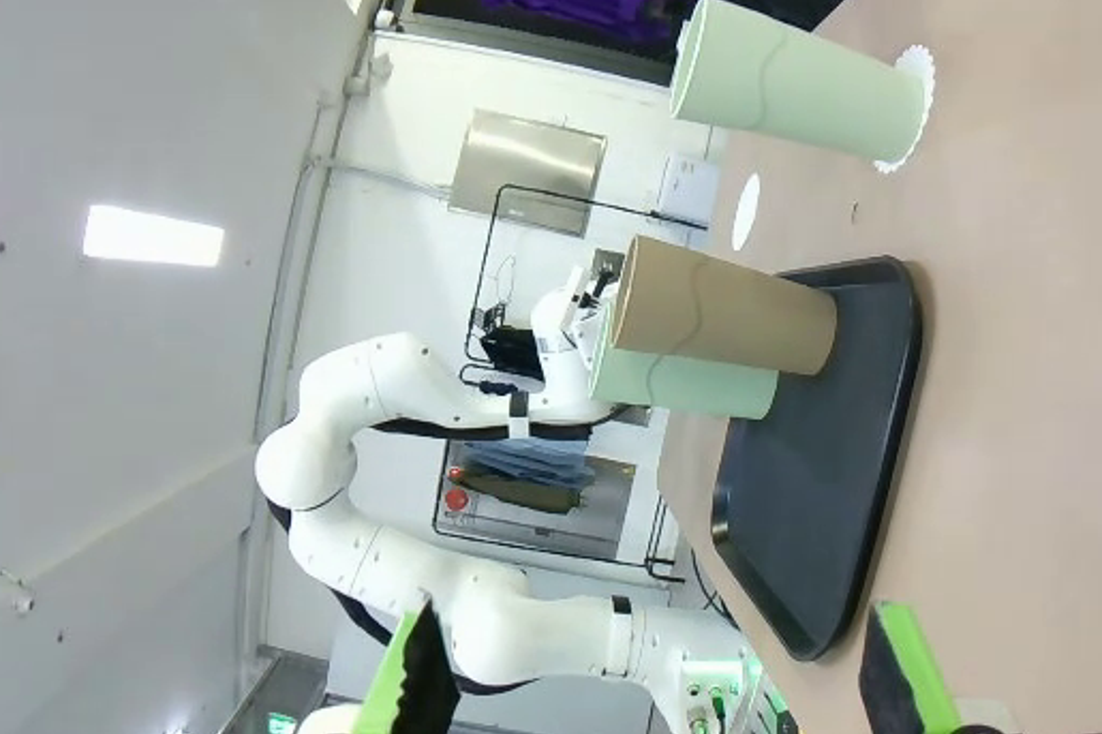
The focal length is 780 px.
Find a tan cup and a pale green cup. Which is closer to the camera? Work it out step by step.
Tan cup: at (690, 302), depth ~ 53.2 cm
Pale green cup: at (756, 75), depth ~ 44.6 cm
Depths: 44.6 < 53.2
Answer: pale green cup
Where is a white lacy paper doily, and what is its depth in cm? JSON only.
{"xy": [914, 60], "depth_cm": 48.3}
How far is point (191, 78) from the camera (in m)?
2.329
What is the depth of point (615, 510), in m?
4.385
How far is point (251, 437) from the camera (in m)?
3.794
